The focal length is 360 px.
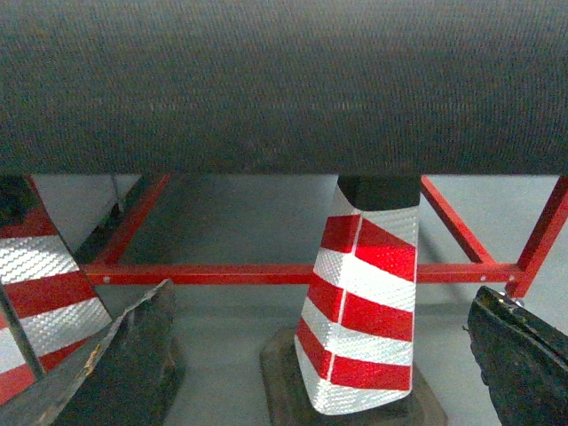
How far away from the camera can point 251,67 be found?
0.385ft

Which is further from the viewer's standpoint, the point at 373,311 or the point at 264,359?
the point at 264,359

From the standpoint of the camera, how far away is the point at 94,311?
0.640 m

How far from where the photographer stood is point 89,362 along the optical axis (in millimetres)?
68

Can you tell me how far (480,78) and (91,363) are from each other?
0.440ft

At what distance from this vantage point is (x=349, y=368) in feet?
2.091

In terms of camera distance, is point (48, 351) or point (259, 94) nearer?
point (259, 94)

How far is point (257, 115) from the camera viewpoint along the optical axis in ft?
0.416

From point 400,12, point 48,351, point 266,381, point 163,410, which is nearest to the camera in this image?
point 400,12

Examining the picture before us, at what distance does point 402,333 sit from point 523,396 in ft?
1.949

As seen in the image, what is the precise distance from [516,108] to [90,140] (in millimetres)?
152

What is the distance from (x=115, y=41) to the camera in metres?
0.114

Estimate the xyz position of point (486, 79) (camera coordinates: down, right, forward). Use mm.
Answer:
(-47, 64, 118)

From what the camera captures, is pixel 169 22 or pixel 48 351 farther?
pixel 48 351

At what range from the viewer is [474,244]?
1.107 metres

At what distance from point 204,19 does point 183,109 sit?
30mm

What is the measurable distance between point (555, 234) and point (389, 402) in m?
0.606

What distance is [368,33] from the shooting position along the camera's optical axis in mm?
112

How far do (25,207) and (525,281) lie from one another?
1170mm

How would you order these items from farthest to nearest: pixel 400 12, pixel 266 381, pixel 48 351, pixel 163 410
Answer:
pixel 266 381 → pixel 163 410 → pixel 48 351 → pixel 400 12

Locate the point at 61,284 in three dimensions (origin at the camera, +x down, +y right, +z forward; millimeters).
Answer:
(101, -370, 573)

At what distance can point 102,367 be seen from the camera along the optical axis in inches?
2.71

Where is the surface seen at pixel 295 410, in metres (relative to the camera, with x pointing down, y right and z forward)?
(0.402, 0.008, 0.759)
